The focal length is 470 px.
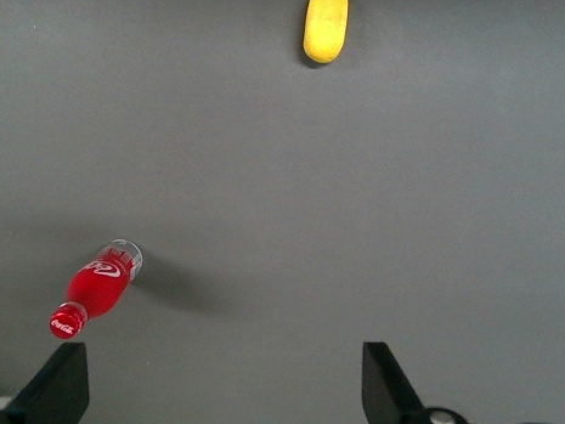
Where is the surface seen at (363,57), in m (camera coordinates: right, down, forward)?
(0.097, -0.186, 0.562)

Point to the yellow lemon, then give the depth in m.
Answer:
(328, 20), 0.501 m

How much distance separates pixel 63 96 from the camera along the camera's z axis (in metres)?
0.545

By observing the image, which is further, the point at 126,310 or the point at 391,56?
the point at 126,310

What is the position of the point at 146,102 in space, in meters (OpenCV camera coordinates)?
(-0.165, -0.133, 0.553)

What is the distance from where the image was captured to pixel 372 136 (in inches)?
22.99

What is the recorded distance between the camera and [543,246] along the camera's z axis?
63.3 centimetres

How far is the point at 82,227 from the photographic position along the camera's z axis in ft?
1.909

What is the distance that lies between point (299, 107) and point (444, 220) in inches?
9.27

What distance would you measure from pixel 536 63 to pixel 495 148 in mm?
112

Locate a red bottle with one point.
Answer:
[94, 287]

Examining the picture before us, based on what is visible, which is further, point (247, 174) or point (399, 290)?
point (399, 290)

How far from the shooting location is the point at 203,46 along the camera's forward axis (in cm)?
54.4

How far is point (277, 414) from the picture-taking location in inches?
25.96

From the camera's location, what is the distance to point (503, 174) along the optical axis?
0.608m

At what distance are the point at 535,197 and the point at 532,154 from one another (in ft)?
0.181

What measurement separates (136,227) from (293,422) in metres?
0.346

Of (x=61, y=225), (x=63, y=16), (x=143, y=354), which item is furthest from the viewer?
(x=143, y=354)

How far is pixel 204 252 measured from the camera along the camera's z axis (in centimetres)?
60.0
